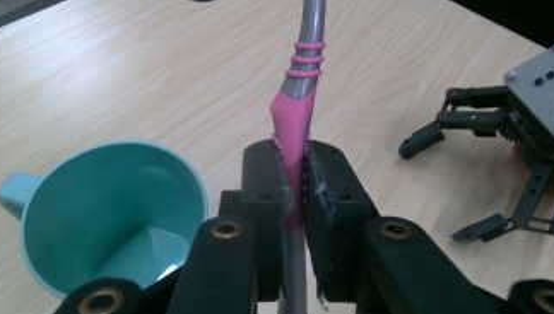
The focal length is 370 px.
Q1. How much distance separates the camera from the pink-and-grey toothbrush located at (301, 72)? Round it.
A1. I'd estimate 10 cm.

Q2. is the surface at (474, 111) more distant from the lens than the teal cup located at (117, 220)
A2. Yes.

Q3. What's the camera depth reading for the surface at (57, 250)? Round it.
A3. Estimated at 19 cm.

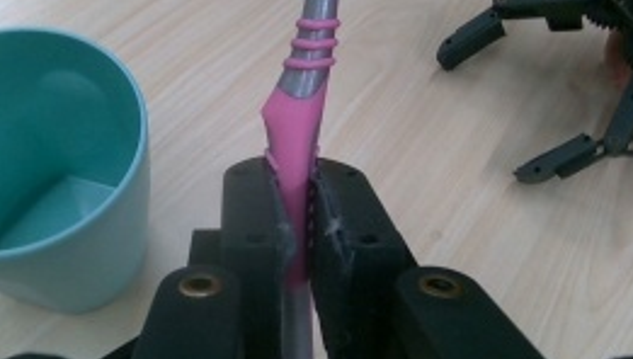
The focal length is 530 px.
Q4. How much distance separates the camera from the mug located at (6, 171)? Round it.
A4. I'd estimate 22 cm.

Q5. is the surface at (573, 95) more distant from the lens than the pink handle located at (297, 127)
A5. Yes.

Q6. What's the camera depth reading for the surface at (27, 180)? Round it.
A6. Estimated at 23 cm.

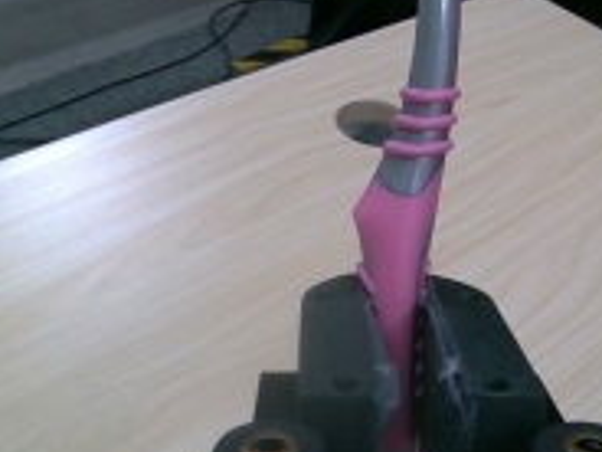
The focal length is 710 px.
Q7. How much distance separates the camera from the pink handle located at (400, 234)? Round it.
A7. I'd estimate 10 cm.

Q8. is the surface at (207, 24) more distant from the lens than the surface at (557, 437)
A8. Yes.

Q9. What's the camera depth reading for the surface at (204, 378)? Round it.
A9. Estimated at 31 cm.

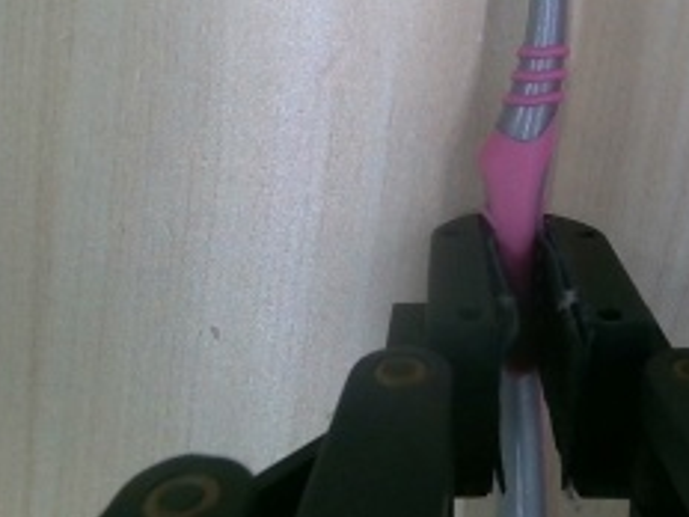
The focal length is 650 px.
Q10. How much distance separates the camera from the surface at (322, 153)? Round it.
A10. I'd estimate 11 cm.

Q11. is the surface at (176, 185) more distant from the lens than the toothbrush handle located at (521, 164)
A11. Yes.

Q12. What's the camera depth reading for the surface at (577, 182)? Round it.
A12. Estimated at 10 cm.

